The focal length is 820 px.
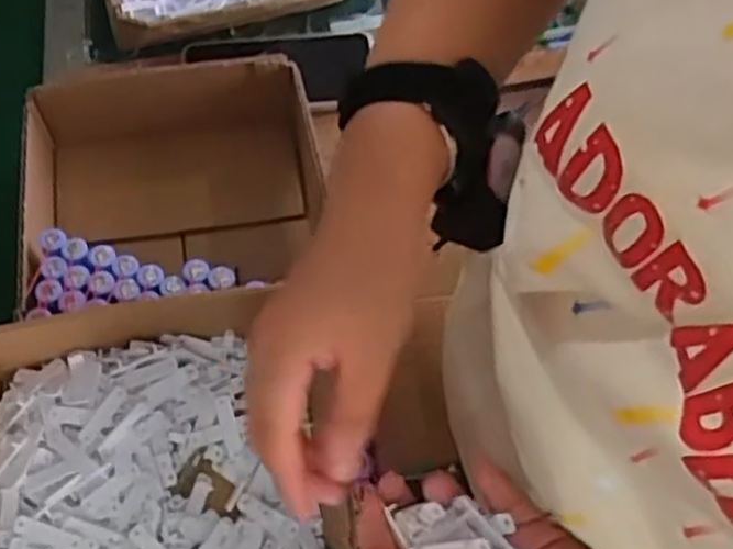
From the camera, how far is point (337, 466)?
1.150 feet

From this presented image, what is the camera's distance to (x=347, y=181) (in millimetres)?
366

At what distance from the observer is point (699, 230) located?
0.250m

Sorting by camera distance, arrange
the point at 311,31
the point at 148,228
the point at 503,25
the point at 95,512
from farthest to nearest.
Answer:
the point at 311,31 → the point at 148,228 → the point at 95,512 → the point at 503,25

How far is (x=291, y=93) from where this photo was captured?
63.3 centimetres

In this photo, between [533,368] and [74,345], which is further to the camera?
[74,345]

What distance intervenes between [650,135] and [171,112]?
1.494ft

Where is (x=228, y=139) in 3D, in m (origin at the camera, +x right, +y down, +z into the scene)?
(-0.115, -0.109, 0.656)

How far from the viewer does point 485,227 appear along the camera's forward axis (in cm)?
41.3

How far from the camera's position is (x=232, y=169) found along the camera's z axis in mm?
644

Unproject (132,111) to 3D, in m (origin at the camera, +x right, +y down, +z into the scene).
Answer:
(-0.186, -0.129, 0.624)

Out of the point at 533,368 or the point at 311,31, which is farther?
the point at 311,31

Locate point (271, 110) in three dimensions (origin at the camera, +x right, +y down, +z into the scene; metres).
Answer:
(-0.077, -0.130, 0.645)

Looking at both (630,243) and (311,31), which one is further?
(311,31)

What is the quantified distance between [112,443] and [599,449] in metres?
0.257

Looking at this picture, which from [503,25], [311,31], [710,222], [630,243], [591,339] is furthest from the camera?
[311,31]

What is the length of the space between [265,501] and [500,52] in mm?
264

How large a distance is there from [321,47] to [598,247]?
469 mm

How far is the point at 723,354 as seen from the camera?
25.9 cm

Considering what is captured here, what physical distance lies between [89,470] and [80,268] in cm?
15.3

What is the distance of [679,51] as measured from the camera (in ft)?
0.805

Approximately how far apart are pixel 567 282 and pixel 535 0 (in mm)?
144

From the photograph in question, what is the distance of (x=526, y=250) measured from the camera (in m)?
0.326
